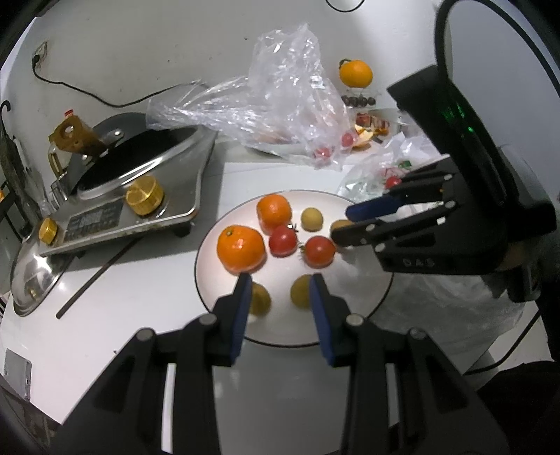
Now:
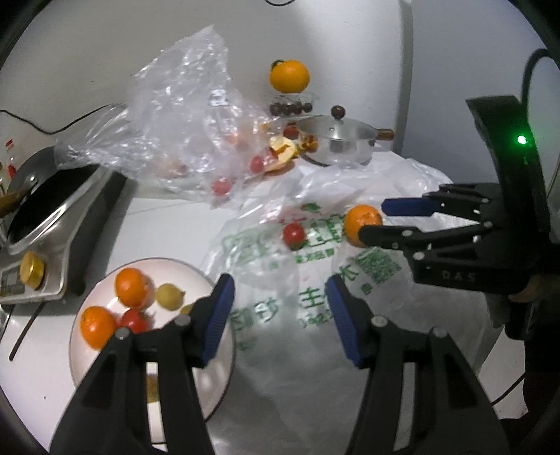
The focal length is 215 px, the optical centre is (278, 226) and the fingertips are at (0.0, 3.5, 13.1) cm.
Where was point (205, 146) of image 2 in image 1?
[309, 119]
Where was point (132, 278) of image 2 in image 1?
[279, 201]
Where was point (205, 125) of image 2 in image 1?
[308, 102]
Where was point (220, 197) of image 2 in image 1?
[324, 160]
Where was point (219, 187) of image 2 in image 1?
[322, 152]
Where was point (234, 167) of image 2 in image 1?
[333, 138]
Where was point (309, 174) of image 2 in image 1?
[406, 140]
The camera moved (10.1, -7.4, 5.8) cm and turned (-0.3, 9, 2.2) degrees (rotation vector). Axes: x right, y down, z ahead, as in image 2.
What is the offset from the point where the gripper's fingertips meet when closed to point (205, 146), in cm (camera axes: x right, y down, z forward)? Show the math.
In image 1: (309, 119)
Lens distortion: too large to triangulate
Depth ≈ 27.8 cm
Right of the camera ≈ -10.3 cm
Down from the camera ≈ -11.4 cm
From the fingertips = (right, down, depth) − fingertips = (-10.3, -11.4, 27.8) − (0.0, 3.5, 13.1) = (-10.3, -14.9, 14.7) cm
If I closed now, would that point be between the fingertips? no
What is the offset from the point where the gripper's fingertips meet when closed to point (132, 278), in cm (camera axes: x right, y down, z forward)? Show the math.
In image 1: (279, 201)
Lens distortion: too large to triangulate
Depth ≈ 15.9 cm
Right of the camera ≈ -13.3 cm
Down from the camera ≈ 4.8 cm
From the fingertips = (right, down, depth) − fingertips = (-13.3, 4.8, 15.9) − (0.0, 3.5, 13.1) = (-13.3, 1.3, 2.8) cm
If I closed now, would that point be between the fingertips? no
